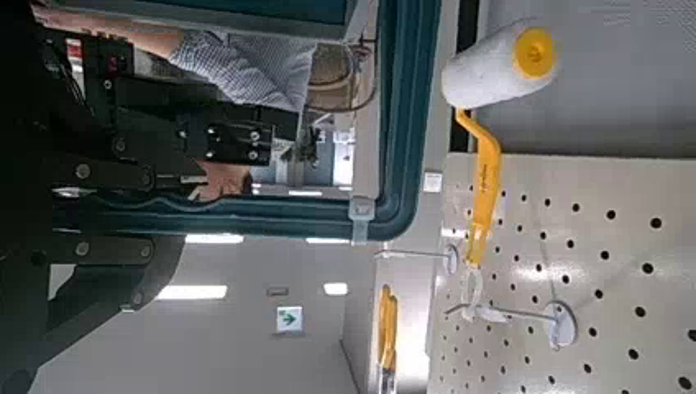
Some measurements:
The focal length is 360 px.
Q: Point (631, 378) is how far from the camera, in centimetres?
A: 22.9
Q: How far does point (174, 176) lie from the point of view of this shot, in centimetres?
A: 11.5
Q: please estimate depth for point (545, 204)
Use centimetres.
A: 30.3
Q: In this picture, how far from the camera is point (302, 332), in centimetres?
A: 298.2
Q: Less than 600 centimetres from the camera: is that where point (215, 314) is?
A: Yep.
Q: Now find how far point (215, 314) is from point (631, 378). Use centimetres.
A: 318.1
